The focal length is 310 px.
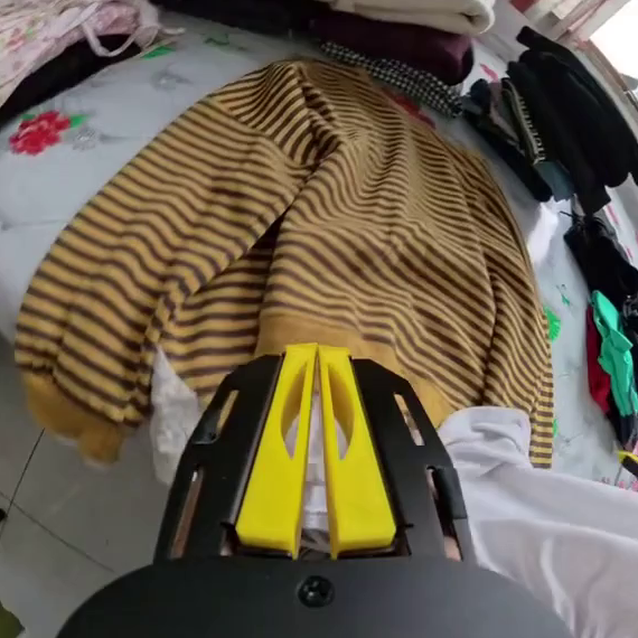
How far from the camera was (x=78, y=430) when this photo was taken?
0.198 m

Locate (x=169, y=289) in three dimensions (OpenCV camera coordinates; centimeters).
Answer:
(-11.0, -2.3, 21.8)

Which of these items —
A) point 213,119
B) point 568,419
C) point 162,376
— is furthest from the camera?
point 568,419

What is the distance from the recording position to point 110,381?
195mm

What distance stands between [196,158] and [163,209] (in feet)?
0.248

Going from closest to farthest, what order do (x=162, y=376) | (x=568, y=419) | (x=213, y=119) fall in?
(x=162, y=376) < (x=213, y=119) < (x=568, y=419)

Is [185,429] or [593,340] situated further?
[593,340]

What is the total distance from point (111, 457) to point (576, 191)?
31.05 inches

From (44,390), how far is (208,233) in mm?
188

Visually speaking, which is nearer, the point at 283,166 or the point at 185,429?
the point at 185,429

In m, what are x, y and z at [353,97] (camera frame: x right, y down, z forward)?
(0.050, -0.337, 0.415)

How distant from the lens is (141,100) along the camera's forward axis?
0.298 meters

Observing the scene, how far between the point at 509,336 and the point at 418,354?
0.449 ft

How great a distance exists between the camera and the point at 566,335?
0.480 m

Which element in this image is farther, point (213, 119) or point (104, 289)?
point (213, 119)

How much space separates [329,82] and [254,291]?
0.391 metres

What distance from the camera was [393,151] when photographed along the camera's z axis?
40.7 cm

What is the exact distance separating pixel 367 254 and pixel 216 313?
152mm

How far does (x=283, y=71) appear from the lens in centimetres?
34.3

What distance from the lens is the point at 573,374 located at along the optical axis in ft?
1.504

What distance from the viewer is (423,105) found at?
0.518 metres

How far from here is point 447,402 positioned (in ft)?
1.012

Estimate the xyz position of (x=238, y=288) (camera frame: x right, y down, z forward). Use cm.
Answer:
(-6.6, -2.6, 25.6)
